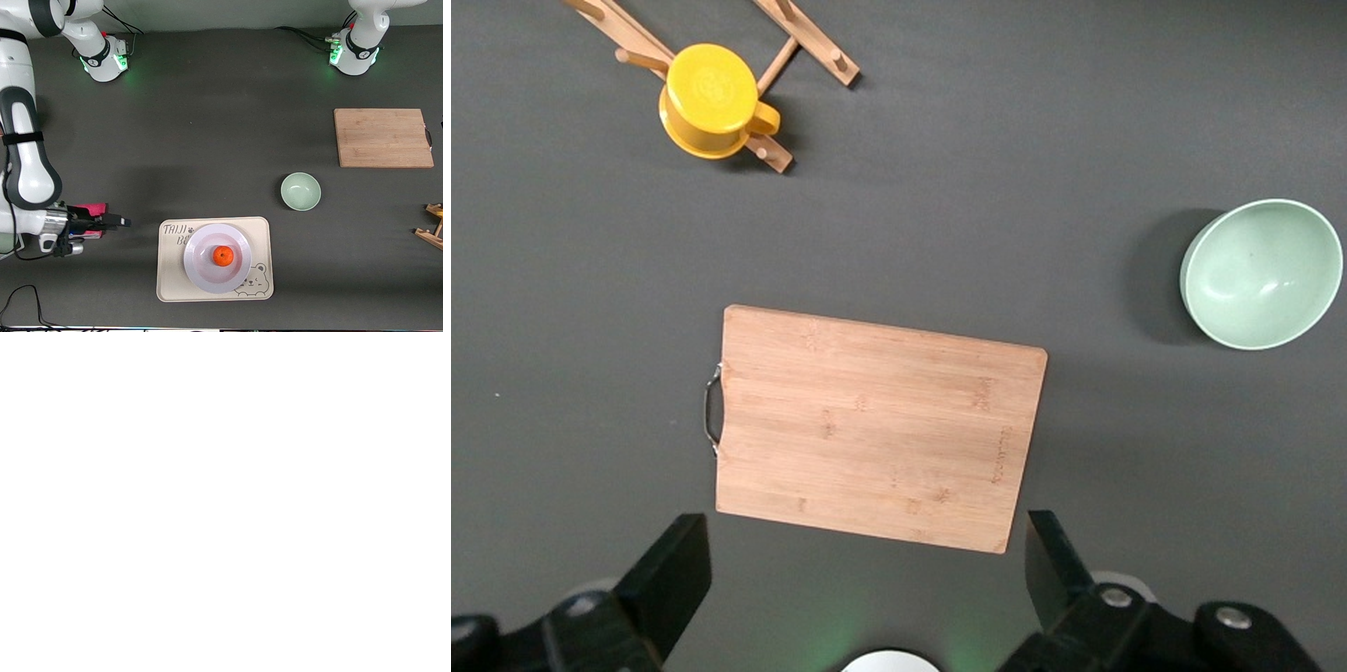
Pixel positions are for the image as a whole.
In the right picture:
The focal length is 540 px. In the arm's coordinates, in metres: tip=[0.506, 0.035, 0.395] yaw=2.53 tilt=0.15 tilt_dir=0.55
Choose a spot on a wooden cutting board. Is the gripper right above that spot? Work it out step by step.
Wooden cutting board: pixel (879, 427)
Where the gripper would land: (916, 314)
Error right in the image ≈ -0.042 m
Error up in the image ≈ -0.120 m
Image right, in the arm's axes = (cos(yaw), sin(yaw)) = (cos(2.53), sin(2.53)) = (-0.819, 0.574)
Image up, in the arm's axes = (-sin(yaw), cos(yaw)) = (-0.574, -0.819)
Move = error right · image right + error up · image up = -0.042 · (-0.819, 0.574) + (-0.120) · (-0.574, -0.819) = (0.103, 0.074) m
Target = tip + move = (0.506, 0.035) + (0.103, 0.074) = (0.609, 0.109) m
Length of the move = √(0.103² + 0.074²) = 0.127 m
Lined up (within 0.02 m)? 0.127 ≥ 0.02, so no
